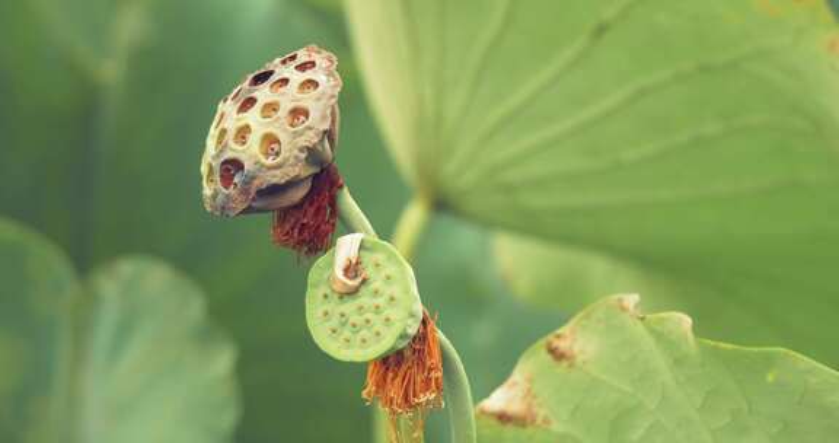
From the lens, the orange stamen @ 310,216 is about 1059 mm away.
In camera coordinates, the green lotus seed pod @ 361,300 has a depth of 1043 mm.
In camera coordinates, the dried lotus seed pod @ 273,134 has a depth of 1040 mm.
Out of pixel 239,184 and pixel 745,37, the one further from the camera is pixel 745,37.
